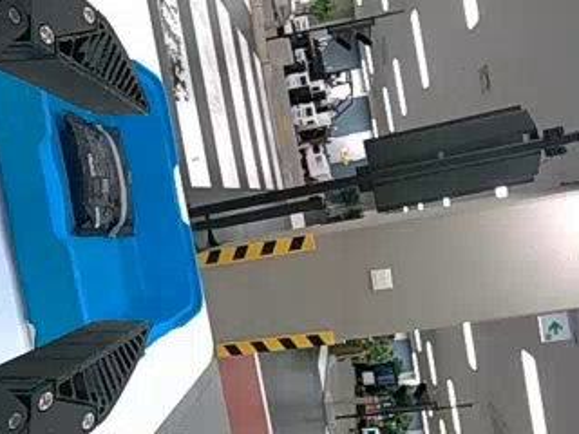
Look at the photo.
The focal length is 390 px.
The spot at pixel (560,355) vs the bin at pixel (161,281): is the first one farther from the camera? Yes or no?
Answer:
yes
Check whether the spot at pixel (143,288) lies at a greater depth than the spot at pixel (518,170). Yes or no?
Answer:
no
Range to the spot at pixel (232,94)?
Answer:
13.9 ft
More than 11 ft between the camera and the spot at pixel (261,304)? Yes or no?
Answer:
no
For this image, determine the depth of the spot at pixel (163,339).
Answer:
1.9 ft
